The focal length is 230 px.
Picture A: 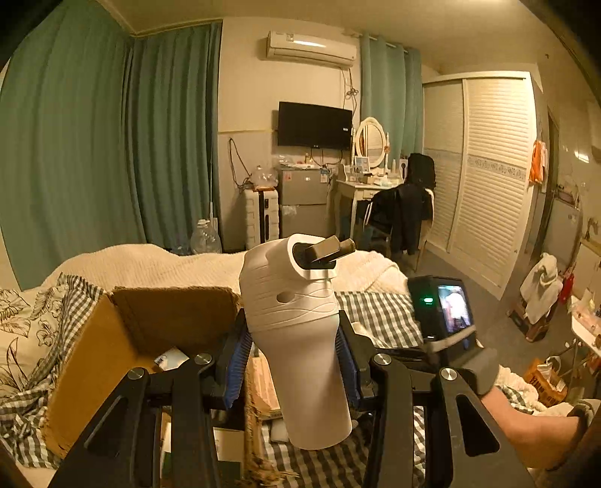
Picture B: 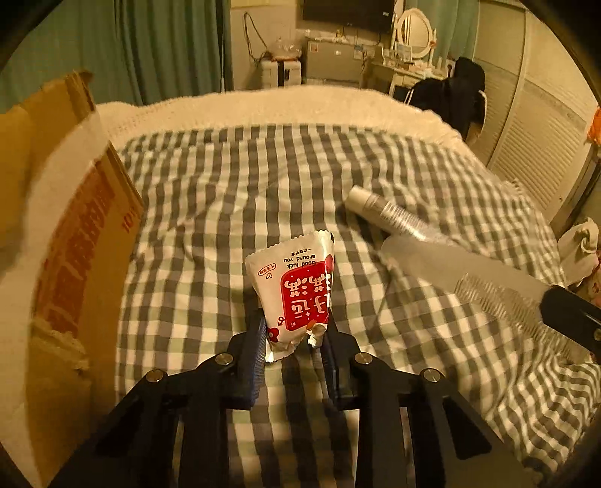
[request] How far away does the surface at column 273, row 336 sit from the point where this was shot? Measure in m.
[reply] I'd say 0.11 m.
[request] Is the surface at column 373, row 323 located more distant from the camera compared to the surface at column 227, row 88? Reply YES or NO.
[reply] NO
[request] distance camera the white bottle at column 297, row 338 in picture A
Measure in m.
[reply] The white bottle at column 297, row 338 in picture A sits about 0.09 m away.
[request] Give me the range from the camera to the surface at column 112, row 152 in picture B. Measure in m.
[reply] 0.12 m or so.
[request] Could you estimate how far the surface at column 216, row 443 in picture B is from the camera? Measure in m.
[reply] 0.04 m, roughly.
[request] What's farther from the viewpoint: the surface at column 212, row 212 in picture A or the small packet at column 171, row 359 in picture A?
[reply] The surface at column 212, row 212 in picture A is the farther one.
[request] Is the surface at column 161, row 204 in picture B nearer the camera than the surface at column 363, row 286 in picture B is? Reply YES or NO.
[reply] NO
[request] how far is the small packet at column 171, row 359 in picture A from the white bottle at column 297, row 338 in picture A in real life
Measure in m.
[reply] Approximately 0.34 m.
